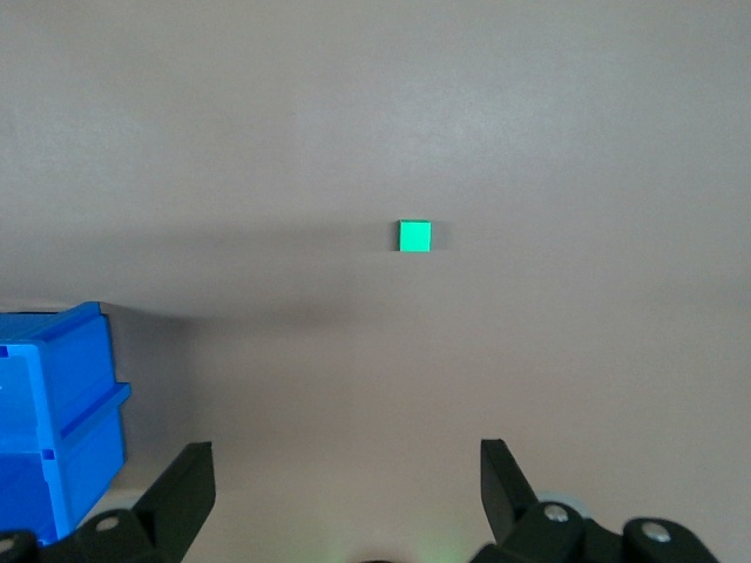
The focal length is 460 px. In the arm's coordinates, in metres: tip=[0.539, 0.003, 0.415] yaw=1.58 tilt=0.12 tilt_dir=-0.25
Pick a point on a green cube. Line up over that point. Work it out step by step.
Green cube: at (414, 235)
Spot straight below the gripper: (376, 255)
Error right in the image ≈ 0.046 m
Error up in the image ≈ 0.029 m
Image right, in the arm's axes = (cos(yaw), sin(yaw)) = (cos(1.58), sin(1.58)) = (-0.009, 1.000)
Image up, in the arm's axes = (-sin(yaw), cos(yaw)) = (-1.000, -0.009)
Move = error right · image right + error up · image up = 0.046 · (-0.009, 1.000) + 0.029 · (-1.000, -0.009) = (-0.029, 0.046) m
Goal = tip + move = (0.539, 0.003) + (-0.029, 0.046) = (0.510, 0.049) m
Length of the move = √((-0.029)² + 0.046²) = 0.054 m
Lined up before the move (within 0.02 m)? 0.054 ≥ 0.02, so no
